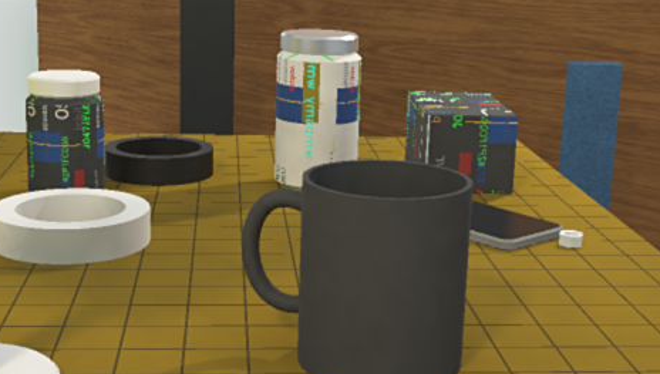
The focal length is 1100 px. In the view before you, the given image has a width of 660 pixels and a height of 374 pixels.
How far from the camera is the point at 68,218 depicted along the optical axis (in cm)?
80.9

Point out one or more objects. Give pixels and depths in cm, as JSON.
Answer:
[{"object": "jar", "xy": [316, 101], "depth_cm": 90.4}, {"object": "box", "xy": [464, 137], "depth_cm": 93.4}]

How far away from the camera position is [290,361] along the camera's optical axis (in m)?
0.58

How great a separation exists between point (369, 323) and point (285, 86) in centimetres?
41.1

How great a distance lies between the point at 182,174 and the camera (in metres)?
0.94

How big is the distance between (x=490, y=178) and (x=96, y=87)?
0.34 m

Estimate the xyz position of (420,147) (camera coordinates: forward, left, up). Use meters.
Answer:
(0.963, -0.079, 0.035)

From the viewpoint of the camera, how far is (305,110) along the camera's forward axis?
90.8cm

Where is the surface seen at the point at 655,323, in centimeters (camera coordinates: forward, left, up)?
(65.2, -19.2, -8.1)

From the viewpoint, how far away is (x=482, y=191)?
946 millimetres

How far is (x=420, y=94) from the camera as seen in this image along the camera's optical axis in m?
1.03

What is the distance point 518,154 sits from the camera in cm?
111.2

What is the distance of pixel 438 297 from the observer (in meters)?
0.54
